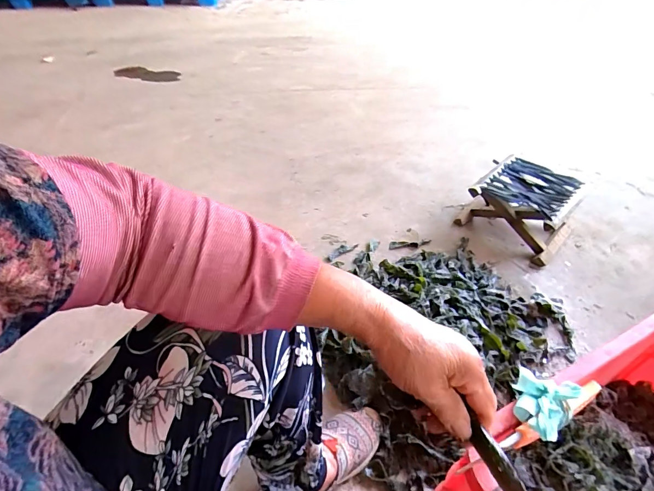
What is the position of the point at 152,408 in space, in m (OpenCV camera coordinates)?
(-0.138, 0.129, 0.283)

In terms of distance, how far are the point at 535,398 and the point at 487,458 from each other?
0.492 ft

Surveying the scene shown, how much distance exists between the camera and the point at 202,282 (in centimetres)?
23.8

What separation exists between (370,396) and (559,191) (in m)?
0.732

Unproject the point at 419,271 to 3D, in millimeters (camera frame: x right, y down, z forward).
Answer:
(213, 61, 822)

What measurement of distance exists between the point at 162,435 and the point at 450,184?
1.096 meters

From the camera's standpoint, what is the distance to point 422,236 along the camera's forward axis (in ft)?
3.289

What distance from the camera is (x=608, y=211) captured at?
1.122 meters

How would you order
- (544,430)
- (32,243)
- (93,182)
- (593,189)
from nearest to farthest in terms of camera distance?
(32,243) < (93,182) < (544,430) < (593,189)

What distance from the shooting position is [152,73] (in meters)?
2.001

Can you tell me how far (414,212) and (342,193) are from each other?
0.242 meters

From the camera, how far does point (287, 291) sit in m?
0.251

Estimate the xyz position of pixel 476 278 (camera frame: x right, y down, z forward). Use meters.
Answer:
(0.349, 0.077, 0.833)

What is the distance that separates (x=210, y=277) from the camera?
23.9 centimetres

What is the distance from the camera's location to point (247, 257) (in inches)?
9.76

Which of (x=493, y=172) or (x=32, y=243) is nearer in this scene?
(x=32, y=243)

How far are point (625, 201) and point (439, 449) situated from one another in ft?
3.565

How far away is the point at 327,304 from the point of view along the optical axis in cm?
25.2

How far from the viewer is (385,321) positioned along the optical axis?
0.250 metres

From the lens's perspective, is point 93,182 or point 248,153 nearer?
point 93,182

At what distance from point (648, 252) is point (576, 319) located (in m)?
0.404

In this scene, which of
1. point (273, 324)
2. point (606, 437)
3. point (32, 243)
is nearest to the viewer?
point (32, 243)

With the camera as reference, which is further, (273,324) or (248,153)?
(248,153)
